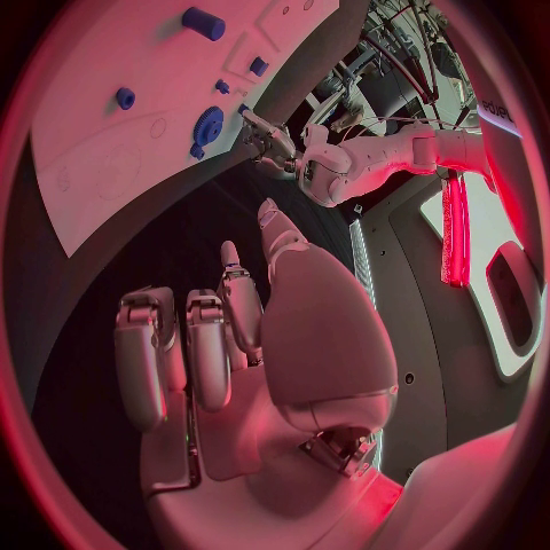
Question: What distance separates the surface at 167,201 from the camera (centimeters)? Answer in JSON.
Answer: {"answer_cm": 28.5}

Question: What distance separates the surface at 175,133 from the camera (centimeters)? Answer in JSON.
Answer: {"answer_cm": 16.4}

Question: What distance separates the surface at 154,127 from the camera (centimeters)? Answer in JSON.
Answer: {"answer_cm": 12.4}

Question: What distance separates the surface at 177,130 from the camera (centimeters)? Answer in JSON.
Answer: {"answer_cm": 16.2}

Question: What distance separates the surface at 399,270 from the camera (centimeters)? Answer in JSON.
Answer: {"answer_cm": 126.8}

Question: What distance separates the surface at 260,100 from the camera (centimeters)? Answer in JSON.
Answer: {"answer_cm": 28.9}

